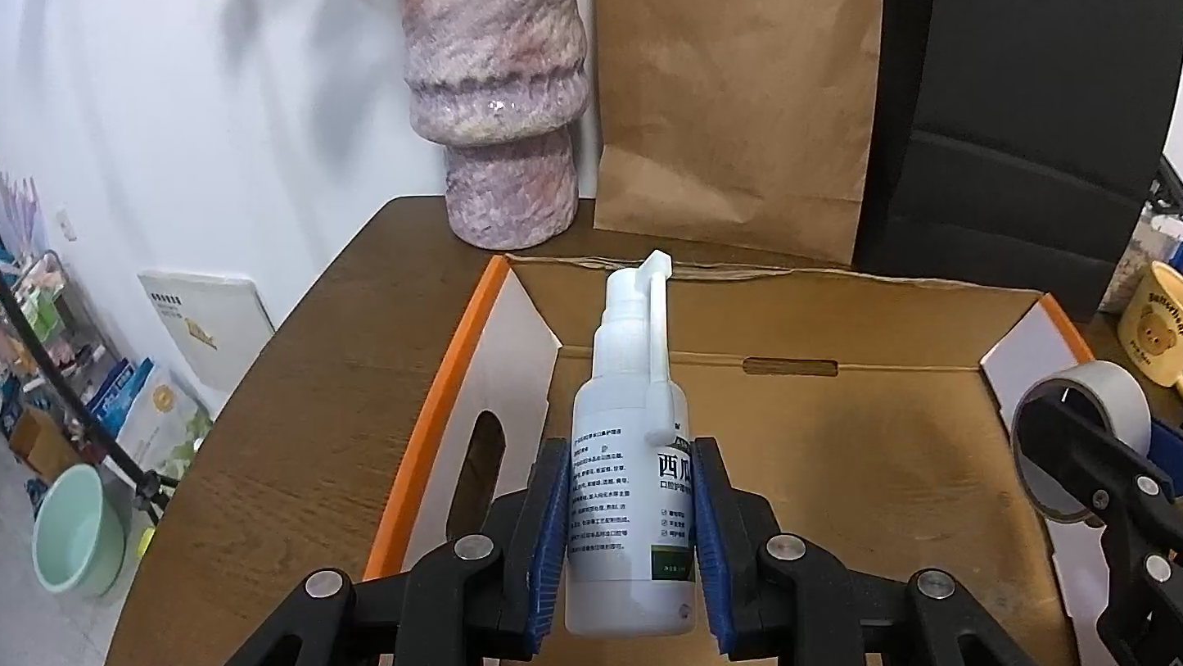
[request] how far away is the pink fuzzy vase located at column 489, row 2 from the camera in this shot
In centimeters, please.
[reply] 24.4
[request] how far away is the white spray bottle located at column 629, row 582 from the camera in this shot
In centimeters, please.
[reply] 9.1
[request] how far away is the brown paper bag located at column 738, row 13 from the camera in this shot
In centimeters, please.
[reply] 28.4
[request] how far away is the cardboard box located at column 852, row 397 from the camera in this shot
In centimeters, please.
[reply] 26.7
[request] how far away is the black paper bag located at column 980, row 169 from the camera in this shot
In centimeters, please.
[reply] 27.1
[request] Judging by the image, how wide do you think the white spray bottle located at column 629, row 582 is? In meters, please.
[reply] 0.026
